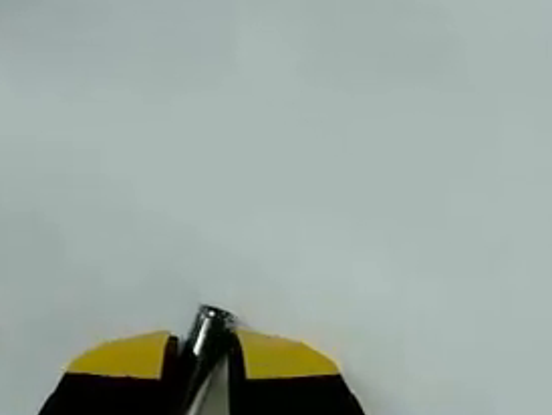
pixel x=160, y=381 vs the end pin near x=210, y=327 closest	Pixel x=160, y=381
which nearer pixel x=121, y=299 vs pixel x=524, y=109	Pixel x=121, y=299
nearer item, pixel x=295, y=41 vs pixel x=424, y=359	Pixel x=424, y=359
